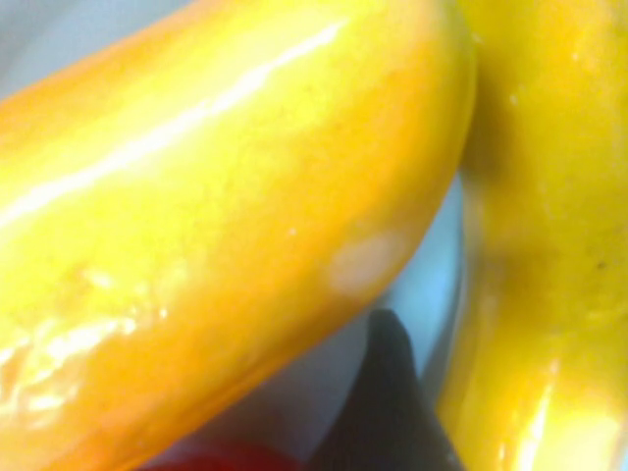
Operator: For the spot at pixel (332, 363) and the spot at pixel (88, 38), which is farther from the camera?
A: the spot at pixel (332, 363)
B: the spot at pixel (88, 38)
Robot: A
Operator: Is the spot at pixel (26, 67) at a shallower depth than the spot at pixel (359, 326)?
A: Yes
B: No
Robot: A
Operator: Estimate depth: the spot at pixel (62, 47).
A: 4.1 cm
B: 11.3 cm
C: 2.5 cm
D: 6.8 cm
Robot: B
Operator: i need the depth for the spot at pixel (279, 403)
A: 9.1 cm
B: 3.7 cm
C: 14.2 cm
D: 5.8 cm
Robot: C
